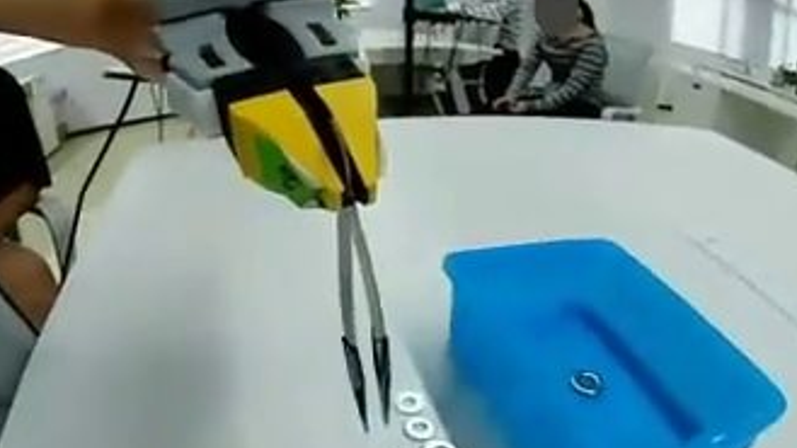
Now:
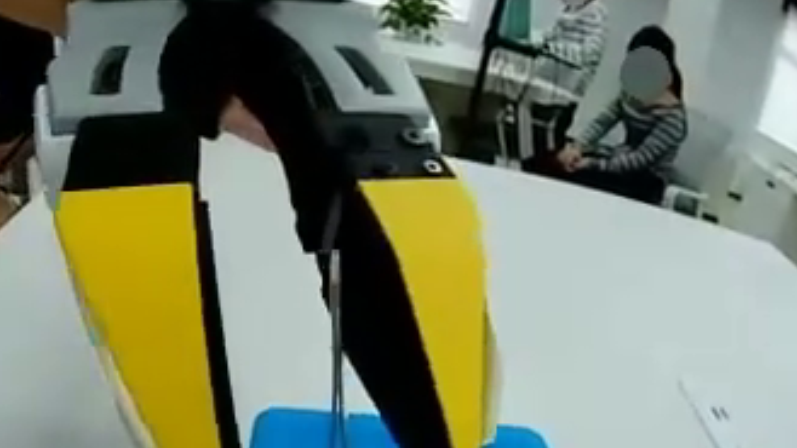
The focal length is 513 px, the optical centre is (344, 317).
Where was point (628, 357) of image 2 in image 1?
[632, 220]
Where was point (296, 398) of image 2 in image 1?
[427, 282]
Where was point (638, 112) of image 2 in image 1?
[557, 49]
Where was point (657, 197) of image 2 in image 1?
[597, 116]
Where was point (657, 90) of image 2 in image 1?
[571, 25]
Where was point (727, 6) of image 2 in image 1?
out of view
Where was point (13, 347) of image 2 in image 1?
[173, 308]
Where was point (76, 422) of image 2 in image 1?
[272, 337]
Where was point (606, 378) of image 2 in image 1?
[624, 234]
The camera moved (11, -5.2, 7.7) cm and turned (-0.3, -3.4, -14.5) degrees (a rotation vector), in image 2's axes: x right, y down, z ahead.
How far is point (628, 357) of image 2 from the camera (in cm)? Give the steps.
Match in image 1: (632, 220)
Lens distortion: too large to triangulate
Estimated depth ≈ 35.5 cm
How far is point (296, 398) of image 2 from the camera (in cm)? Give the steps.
Match in image 1: (427, 282)
Lens distortion: small
Corrected for the turn = (427, 282) rotated by (0.3, 3.4, 14.5) degrees = (465, 305)
Parallax in x = 465 - 296 = 169 px
Pixels from centre = 465 - 344 = 121 px
Depth = (focal length · move right - pixels from centre · move ahead) / parallax = (513 · 11 - 121 · 7.7) / 169 = (5643 - 931.7) / 169 = 4711.3 / 169 = 27.9 cm
